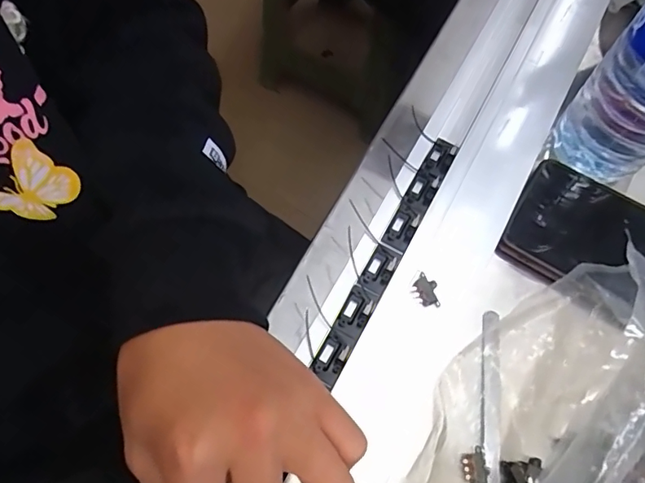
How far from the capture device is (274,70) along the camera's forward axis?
4.447 feet

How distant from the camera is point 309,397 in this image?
0.772 ft

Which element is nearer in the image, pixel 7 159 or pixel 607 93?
pixel 7 159

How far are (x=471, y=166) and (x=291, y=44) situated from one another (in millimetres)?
741

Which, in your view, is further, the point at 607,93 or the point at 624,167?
the point at 624,167

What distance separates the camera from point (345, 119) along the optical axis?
1.314 metres

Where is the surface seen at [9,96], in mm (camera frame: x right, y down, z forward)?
(-139, -65, 223)

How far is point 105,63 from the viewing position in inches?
11.33

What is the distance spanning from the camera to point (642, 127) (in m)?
0.304

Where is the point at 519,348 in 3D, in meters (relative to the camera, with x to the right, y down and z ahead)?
(0.123, 0.066, 0.310)

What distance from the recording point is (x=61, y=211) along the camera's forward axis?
0.270 meters

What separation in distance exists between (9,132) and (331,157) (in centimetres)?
122.4

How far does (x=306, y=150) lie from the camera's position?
1.479m

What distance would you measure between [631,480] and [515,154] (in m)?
0.483

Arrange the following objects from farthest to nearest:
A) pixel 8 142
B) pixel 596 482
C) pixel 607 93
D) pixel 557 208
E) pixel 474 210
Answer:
pixel 474 210
pixel 557 208
pixel 607 93
pixel 8 142
pixel 596 482

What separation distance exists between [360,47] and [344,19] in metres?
0.107

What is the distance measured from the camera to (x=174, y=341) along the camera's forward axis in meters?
0.227

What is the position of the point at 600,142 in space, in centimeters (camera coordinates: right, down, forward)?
(18.9, -6.7, 34.0)

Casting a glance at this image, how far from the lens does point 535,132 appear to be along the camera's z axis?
2.016 ft

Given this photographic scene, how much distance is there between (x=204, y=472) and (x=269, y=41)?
4.048ft

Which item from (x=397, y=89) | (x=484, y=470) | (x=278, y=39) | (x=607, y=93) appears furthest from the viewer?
(x=278, y=39)

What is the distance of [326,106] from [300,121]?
12.2 cm

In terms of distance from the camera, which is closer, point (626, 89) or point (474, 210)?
point (626, 89)
